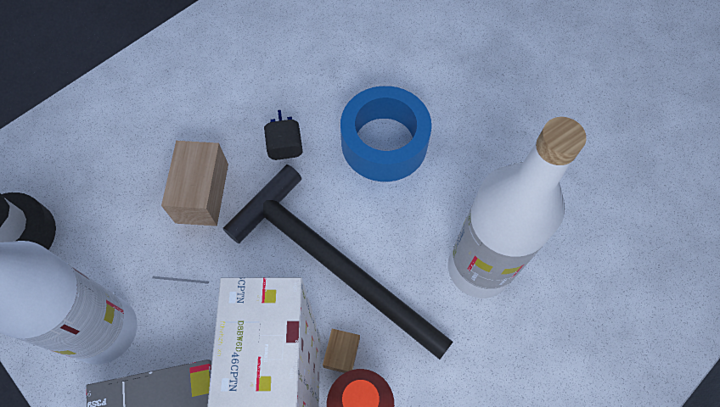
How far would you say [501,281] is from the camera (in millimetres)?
591

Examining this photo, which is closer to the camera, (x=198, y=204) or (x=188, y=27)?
(x=198, y=204)

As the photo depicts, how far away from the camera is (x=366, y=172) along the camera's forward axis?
27.66 inches

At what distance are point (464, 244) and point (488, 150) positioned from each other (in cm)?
20.4

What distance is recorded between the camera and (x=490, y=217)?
48.6 cm

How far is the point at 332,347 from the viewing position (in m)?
0.61

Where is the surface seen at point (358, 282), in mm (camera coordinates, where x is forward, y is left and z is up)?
(636, 1, -89)

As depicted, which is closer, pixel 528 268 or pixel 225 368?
pixel 225 368

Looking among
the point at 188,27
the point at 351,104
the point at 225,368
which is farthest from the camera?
the point at 188,27

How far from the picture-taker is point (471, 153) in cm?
73.2

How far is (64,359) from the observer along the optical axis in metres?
0.62

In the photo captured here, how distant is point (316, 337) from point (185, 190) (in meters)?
0.23

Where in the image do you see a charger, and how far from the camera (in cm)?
(283, 138), 70.0 cm

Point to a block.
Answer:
(195, 183)

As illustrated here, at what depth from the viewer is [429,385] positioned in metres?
0.61

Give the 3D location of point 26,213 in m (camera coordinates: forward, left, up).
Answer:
(0.659, 0.386, -0.011)

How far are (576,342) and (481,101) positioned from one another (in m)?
0.33

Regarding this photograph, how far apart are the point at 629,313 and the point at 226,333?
47.0 cm

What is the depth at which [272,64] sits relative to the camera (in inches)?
31.05
